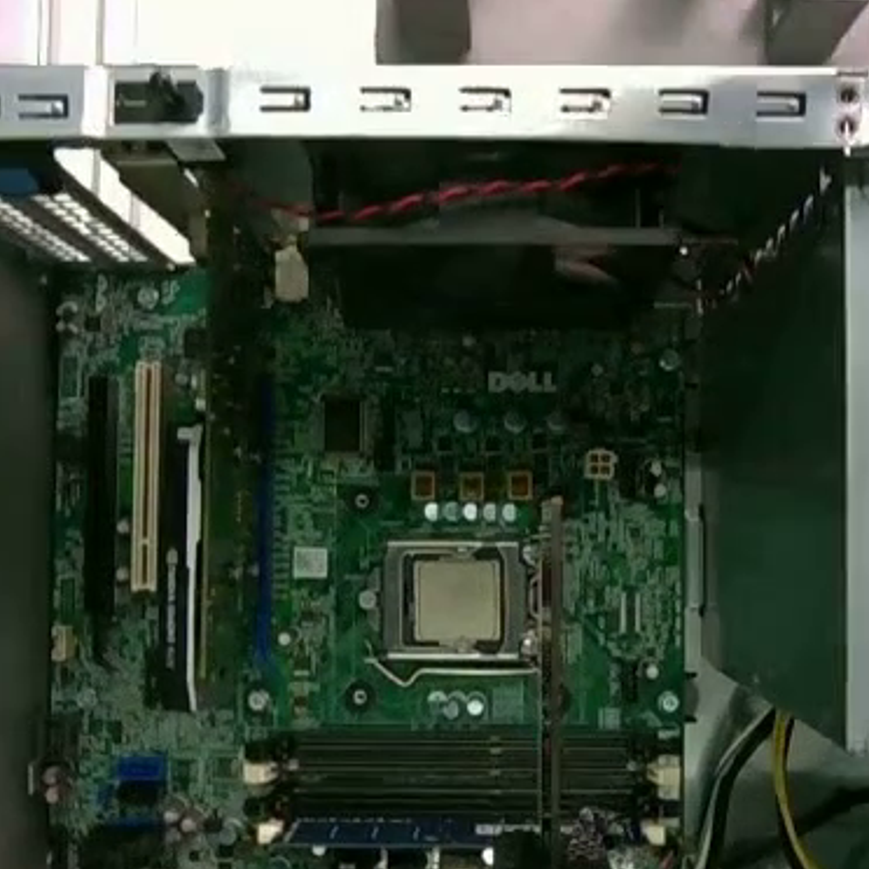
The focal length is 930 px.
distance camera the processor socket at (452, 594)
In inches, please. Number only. 13.9
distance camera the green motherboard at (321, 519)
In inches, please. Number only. 14.1
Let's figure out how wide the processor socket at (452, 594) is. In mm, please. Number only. 54
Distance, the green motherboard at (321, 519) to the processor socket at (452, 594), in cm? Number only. 5.8
